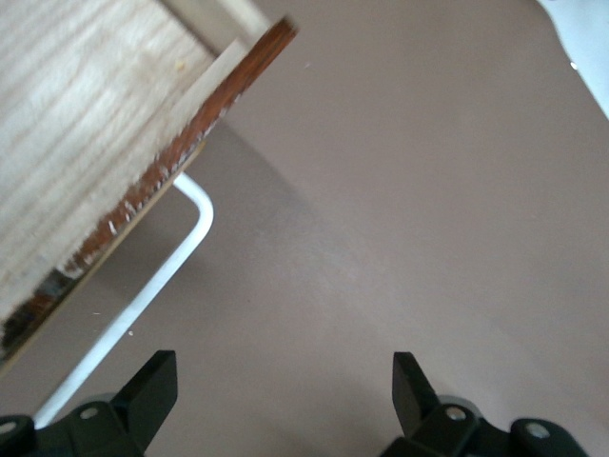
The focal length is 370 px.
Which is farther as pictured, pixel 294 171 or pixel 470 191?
pixel 470 191

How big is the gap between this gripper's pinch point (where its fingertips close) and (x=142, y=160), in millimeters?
150

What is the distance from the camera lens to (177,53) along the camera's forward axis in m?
0.225

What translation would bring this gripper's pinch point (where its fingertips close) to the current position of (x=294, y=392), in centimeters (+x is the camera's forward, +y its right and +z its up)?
(20.4, -0.3, -9.8)

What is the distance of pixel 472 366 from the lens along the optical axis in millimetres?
443

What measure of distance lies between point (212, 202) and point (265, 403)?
0.659 feet

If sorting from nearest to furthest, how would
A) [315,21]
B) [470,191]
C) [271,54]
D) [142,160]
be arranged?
[271,54] → [142,160] → [315,21] → [470,191]

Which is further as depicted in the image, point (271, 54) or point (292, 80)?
point (292, 80)

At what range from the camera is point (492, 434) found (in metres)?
0.102

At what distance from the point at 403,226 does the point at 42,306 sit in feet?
1.061

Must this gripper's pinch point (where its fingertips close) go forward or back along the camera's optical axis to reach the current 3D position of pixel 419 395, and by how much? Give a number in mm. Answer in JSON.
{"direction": "back", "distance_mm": 49}

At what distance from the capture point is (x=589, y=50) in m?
0.460

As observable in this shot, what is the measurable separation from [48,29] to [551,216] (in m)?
0.536

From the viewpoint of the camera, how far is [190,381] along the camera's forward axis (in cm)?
33.4

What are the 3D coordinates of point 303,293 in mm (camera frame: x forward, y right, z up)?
(364, -4, -60)

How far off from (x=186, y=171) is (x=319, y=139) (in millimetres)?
128

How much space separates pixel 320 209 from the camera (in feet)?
1.192

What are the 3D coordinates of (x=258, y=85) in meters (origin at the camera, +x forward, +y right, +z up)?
(0.334, -0.045, 0.134)

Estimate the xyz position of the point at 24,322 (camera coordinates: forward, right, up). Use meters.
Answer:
(0.168, -0.130, -0.041)

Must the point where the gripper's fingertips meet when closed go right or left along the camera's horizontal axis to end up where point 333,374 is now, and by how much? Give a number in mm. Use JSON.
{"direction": "right", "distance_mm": 37}

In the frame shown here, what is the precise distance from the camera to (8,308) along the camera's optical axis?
181mm

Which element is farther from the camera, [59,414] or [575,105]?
[575,105]

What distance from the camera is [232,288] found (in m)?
0.341

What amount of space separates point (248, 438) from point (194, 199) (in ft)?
0.771

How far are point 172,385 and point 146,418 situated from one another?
0.086 ft

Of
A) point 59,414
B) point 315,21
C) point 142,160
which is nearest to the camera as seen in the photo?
point 142,160

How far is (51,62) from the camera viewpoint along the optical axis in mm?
207
